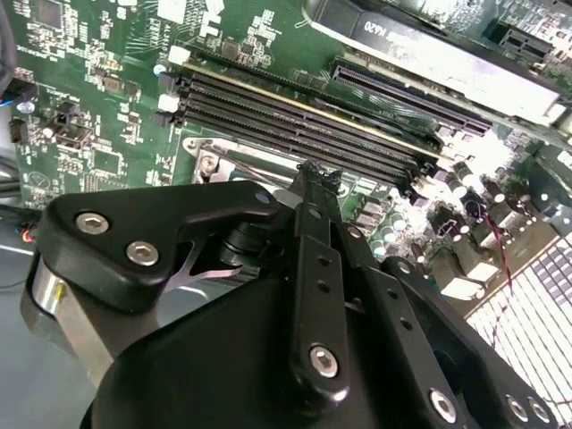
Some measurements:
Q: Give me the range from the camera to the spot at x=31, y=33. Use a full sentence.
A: The spot at x=31, y=33 has a depth from the camera of 16.5 cm.
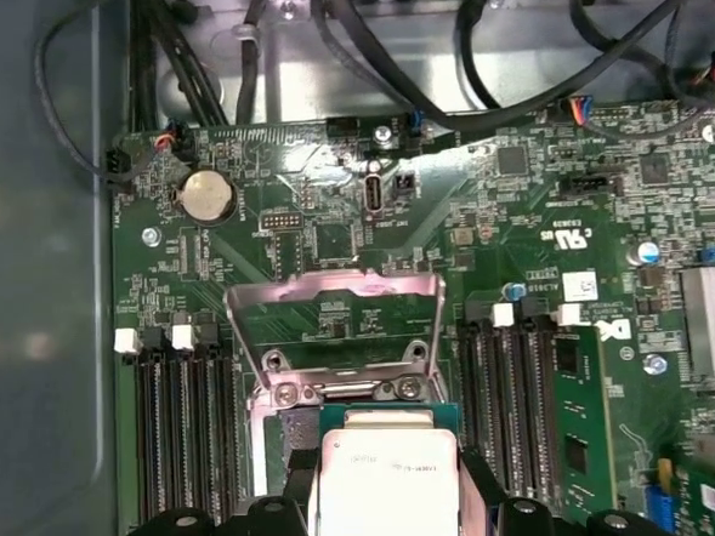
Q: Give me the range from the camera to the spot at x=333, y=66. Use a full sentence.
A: The spot at x=333, y=66 has a depth from the camera of 21.4 cm.
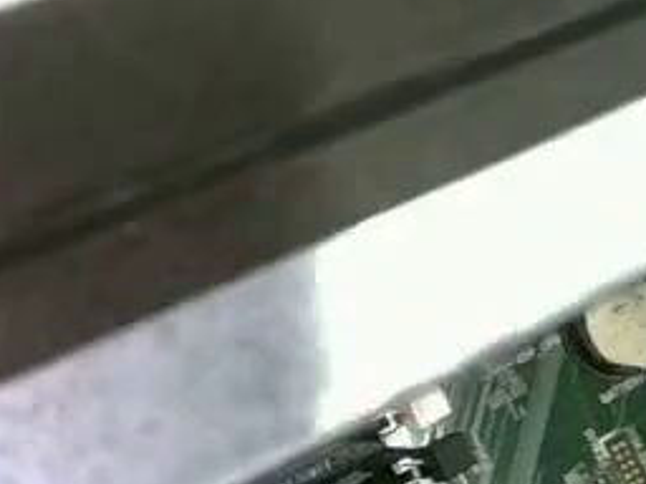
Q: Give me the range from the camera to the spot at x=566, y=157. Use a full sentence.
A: The spot at x=566, y=157 has a depth from the camera of 4.1 cm.
